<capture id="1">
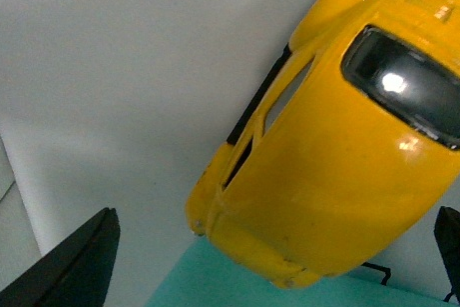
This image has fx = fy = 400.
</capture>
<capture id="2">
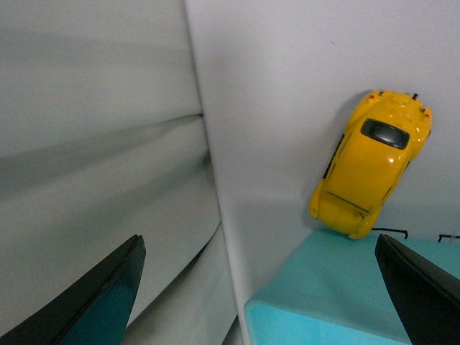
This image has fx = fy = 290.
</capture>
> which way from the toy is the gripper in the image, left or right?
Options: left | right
left
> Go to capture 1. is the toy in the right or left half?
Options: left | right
right
